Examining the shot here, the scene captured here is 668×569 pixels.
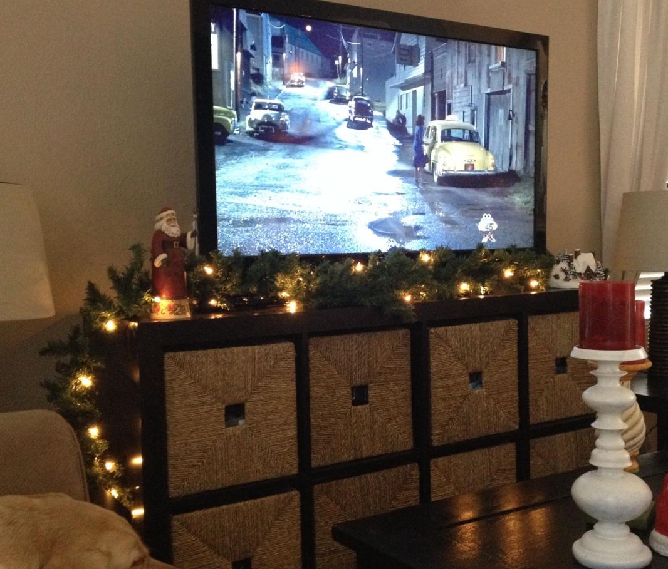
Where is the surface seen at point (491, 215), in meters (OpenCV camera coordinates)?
(0.56, -0.24, 2.62)

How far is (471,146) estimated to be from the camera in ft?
8.46

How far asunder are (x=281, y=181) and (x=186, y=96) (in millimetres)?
465

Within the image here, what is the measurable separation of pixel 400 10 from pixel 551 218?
1071mm

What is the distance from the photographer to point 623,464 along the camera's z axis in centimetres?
107

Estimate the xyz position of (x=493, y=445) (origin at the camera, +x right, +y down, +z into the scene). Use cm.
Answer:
(50, 50, 229)

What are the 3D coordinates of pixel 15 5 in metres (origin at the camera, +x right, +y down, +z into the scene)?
(-0.89, -0.78, 2.11)

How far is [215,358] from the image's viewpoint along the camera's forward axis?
1.82 meters

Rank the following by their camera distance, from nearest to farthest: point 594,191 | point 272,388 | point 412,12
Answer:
point 272,388 < point 412,12 < point 594,191

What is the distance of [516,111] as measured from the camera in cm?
267

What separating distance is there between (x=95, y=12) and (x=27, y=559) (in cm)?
177

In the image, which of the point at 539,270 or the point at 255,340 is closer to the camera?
the point at 255,340

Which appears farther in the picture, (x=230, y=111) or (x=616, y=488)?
(x=230, y=111)

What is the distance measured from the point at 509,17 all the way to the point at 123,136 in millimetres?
1669

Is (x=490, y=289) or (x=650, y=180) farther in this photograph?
(x=650, y=180)

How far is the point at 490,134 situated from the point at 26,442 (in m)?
1.95

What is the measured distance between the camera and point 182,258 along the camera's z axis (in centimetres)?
188

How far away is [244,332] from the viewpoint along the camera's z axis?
1.86 m

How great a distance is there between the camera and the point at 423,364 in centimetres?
214

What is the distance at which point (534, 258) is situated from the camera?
2.56 m

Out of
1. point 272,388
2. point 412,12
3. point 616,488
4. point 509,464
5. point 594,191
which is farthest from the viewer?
point 594,191

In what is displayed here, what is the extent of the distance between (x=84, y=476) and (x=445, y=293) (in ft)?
4.24

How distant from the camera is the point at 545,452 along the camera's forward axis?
7.90 ft
